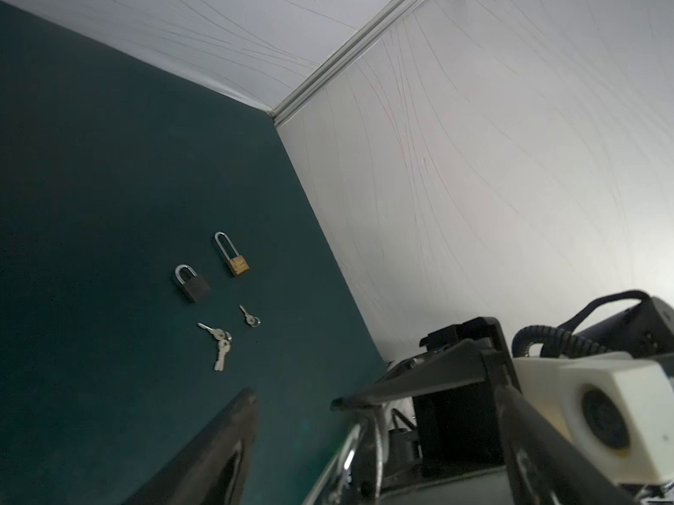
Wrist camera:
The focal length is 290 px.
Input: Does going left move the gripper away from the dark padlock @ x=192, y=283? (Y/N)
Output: N
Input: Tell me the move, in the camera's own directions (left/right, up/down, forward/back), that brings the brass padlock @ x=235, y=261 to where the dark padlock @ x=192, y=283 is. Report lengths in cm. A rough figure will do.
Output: left by 2, down by 2 and back by 7
